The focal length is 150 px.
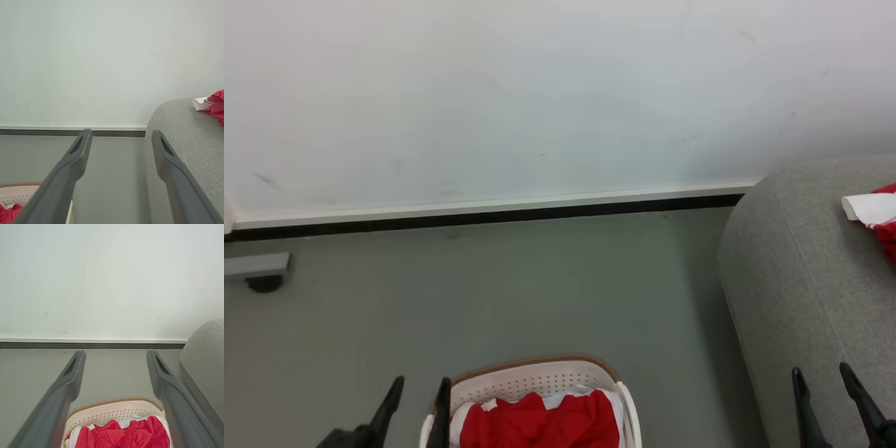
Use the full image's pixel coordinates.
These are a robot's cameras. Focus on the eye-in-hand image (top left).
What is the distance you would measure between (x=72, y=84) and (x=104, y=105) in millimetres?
179

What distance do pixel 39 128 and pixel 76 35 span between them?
20.53 inches

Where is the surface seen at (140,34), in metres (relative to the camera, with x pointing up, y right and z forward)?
(0.301, 0.109, 0.601)

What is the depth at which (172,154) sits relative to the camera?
0.081 metres

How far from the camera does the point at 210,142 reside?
0.273 meters

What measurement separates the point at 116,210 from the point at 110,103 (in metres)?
0.463

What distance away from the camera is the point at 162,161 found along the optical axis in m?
0.079

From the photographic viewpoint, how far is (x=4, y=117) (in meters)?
0.865

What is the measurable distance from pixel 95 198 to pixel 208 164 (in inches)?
17.60

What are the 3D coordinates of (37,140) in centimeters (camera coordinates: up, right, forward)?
(-15.9, -41.4, 86.0)

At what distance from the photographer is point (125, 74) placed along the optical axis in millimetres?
680

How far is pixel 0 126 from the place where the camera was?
2.905 ft

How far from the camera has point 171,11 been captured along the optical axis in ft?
1.811

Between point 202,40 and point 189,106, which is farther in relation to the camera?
point 202,40

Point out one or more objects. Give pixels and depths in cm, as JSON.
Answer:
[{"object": "seat", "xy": [220, 174], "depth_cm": 21.4}]

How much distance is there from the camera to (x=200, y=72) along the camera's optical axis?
636 millimetres

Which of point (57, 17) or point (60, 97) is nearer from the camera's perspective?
point (57, 17)

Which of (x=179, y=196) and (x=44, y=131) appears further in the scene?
(x=44, y=131)
